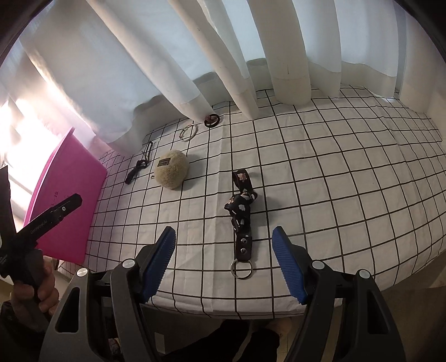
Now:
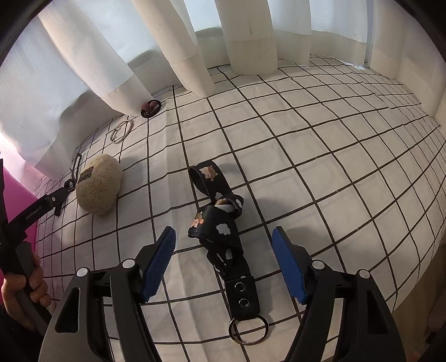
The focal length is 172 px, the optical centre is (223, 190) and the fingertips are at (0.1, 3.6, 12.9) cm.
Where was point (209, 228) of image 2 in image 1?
[235, 205]
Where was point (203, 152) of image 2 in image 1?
[243, 162]
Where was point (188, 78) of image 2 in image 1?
[240, 105]
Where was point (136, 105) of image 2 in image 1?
[201, 115]
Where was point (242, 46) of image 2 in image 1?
[282, 82]
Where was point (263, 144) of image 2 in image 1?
[280, 163]
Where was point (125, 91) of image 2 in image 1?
[193, 104]
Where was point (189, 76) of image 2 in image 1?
[241, 104]
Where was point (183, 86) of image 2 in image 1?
[237, 106]
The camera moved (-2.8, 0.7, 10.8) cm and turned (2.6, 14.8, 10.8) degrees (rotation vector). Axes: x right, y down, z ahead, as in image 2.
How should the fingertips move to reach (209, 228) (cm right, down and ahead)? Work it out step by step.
Match in image 1: (235, 205)
Lens distortion: small
Corrected for the turn = (235, 205) rotated by (-2.6, -14.8, -10.8) degrees = (194, 215)
Disparity in x = 194 - 209 = -15 px
Pixels from centre = 194 - 223 = -29 px
Depth = (focal length * move right - pixels from centre * move ahead) / disparity = (172 * (-2.8) - (-29) * 10.8) / (-15) = (-481.6 - (-313.2)) / (-15) = -168.4 / (-15) = 11.2 cm
Right of the camera = (x - centre x) * depth / focal length = (209 - 223) * 11.2 / 172 = -0.9 cm
Down from the camera = (y - centre y) * depth / focal length = (228 - 190) * 11.2 / 172 = 2.5 cm
Offset = (right, down, depth) - fingertips = (-0.9, 2.5, 11.2) - (0.1, 3.6, 12.9) = (-1.0, -1.1, -1.7) cm
Between the fingers? maybe
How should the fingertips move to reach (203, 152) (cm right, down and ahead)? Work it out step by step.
Match in image 1: (243, 162)
Lens distortion: small
Corrected for the turn = (243, 162) rotated by (-2.6, -14.8, -10.8) degrees = (194, 171)
Disparity in y = 171 - 152 = 19 px
Pixels from centre = 171 - 190 = -19 px
Depth = (focal length * move down - pixels from centre * move ahead) / disparity = (172 * 0.7 - (-19) * 10.8) / 19 = (120.4 - (-205.2)) / 19 = 325.6 / 19 = 17.1 cm
Right of the camera = (x - centre x) * depth / focal length = (203 - 223) * 17.1 / 172 = -2.0 cm
Down from the camera = (y - centre y) * depth / focal length = (152 - 190) * 17.1 / 172 = -3.8 cm
Offset = (right, down, depth) - fingertips = (-2.0, -3.8, 17.1) - (0.1, 3.6, 12.9) = (-2.1, -7.4, 4.2) cm
Between the fingers? no
